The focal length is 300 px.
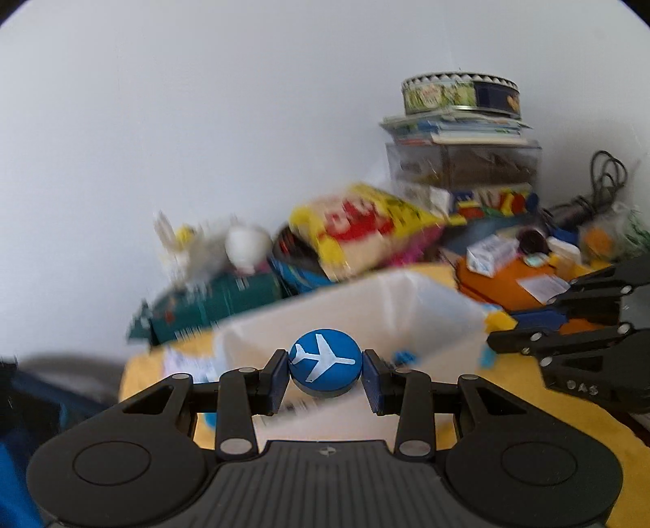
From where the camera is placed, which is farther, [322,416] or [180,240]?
[180,240]

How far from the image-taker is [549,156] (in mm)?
493

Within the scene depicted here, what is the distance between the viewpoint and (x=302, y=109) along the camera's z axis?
609mm

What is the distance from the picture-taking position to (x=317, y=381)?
0.458 feet

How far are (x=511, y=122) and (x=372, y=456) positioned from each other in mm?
605

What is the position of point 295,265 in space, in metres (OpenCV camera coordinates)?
(-0.055, -0.047, 0.573)

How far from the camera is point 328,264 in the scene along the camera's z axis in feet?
1.677

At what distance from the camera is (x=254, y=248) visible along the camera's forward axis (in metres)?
0.599

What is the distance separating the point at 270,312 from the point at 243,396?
10.89 inches

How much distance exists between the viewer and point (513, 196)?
535 millimetres

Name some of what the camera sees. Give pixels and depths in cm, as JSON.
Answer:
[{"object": "green box", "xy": [211, 304], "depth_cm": 52.8}, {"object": "translucent white bin", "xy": [422, 308], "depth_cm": 39.4}, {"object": "white airplane", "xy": [324, 359], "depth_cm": 14.6}, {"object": "orange book", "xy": [512, 284], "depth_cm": 41.6}, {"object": "round tin", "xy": [459, 93], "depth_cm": 41.1}]

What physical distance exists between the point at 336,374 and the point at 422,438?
8.0 cm

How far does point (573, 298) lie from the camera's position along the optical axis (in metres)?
0.158

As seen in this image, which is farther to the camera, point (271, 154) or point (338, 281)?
point (271, 154)

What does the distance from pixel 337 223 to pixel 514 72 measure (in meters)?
0.695

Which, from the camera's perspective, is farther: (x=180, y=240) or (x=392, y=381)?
(x=180, y=240)

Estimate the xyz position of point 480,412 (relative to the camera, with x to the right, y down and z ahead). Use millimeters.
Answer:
(43, 34, 70)

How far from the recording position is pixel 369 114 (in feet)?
2.155
